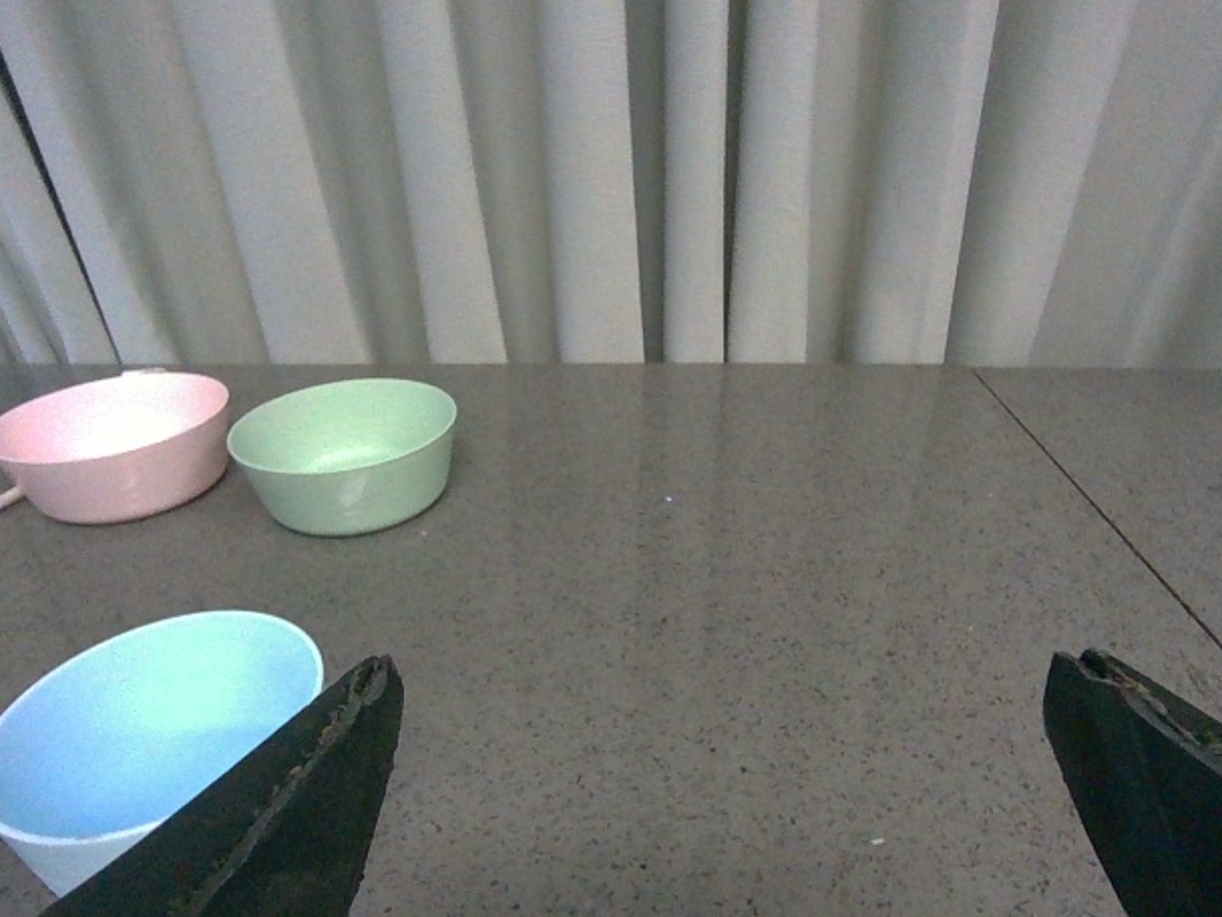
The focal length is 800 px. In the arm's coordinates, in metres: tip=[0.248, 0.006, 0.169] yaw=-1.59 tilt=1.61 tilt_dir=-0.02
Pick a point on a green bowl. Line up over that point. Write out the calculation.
Green bowl: at (316, 477)
Where the gripper would land: below the image
Offset right in the image ≈ -0.164 m
Offset up in the image ≈ 0.262 m
Image right, in the arm's axes = (cos(yaw), sin(yaw)) = (cos(-1.59), sin(-1.59)) = (-0.019, -1.000)
Image up, in the arm's axes = (-sin(yaw), cos(yaw)) = (1.000, -0.019)
Move = offset right · image right + offset up · image up = -0.164 · (-0.019, -1.000) + 0.262 · (1.000, -0.019) = (0.265, 0.159) m
Goal = tip + move = (0.248, 0.006) + (0.265, 0.159) = (0.513, 0.165) m
Length of the move = √(0.265² + 0.159²) = 0.309 m
Already lined up (within 0.02 m)? 0.309 ≥ 0.02, so no
